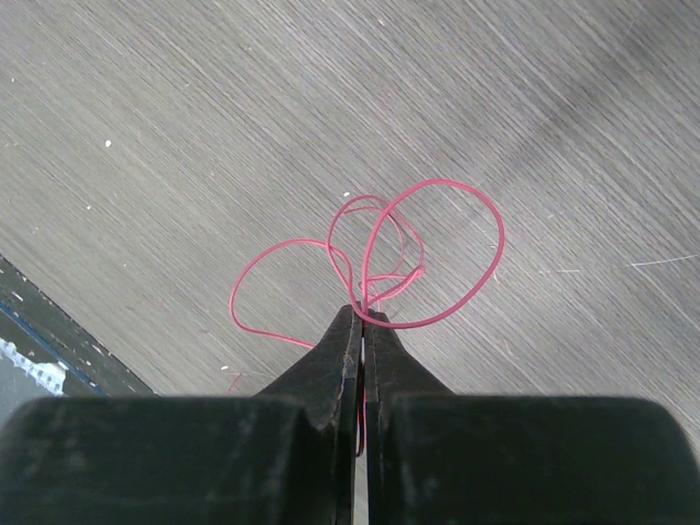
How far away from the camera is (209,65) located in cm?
27.0

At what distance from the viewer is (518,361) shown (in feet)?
0.918

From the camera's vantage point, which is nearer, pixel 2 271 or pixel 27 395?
pixel 2 271

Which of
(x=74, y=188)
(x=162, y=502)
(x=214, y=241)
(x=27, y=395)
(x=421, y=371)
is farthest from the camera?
(x=27, y=395)

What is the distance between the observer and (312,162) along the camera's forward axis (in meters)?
0.273

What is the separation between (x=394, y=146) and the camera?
9.84 inches

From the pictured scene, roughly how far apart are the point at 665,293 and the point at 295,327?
0.226 meters

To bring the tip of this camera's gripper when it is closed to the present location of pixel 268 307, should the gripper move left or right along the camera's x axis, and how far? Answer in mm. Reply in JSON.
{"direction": "left", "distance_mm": 61}

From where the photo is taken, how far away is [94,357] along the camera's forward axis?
17.72 inches

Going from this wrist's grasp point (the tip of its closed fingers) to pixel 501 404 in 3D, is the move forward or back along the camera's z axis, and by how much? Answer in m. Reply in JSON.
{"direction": "back", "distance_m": 0.116}

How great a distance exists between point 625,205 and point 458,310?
106 millimetres

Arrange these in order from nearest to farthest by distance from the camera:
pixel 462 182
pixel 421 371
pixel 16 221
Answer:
pixel 421 371 < pixel 462 182 < pixel 16 221

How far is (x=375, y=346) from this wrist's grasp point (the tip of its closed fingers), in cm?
4.3

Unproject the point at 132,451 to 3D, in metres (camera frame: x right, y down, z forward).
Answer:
(-0.015, 0.013, 0.033)

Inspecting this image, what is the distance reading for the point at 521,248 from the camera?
9.77 inches

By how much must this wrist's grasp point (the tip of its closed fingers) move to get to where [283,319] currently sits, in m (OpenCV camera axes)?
(-0.050, 0.023, 0.188)

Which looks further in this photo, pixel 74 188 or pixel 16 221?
pixel 16 221

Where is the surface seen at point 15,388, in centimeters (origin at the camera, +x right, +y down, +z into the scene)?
(-36.8, 14.0, 53.5)

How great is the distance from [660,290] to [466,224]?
4.03 inches

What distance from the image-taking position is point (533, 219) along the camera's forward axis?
0.784 ft

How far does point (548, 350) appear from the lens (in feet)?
0.882

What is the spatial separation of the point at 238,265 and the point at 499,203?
180mm

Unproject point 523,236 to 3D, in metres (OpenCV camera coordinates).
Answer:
(0.092, -0.014, 0.245)

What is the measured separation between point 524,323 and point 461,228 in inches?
2.67

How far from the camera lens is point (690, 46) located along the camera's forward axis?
0.184 metres

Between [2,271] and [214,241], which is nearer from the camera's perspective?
[214,241]

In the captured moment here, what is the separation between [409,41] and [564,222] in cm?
11.8
